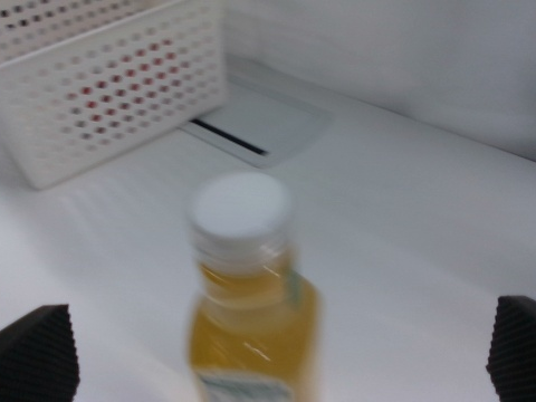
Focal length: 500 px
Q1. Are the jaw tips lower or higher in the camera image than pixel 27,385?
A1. Higher.

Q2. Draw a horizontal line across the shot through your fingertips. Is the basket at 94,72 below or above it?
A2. Above.

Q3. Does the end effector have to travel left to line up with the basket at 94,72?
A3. Yes.

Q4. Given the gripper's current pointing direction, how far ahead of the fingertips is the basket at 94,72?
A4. 387 millimeters.

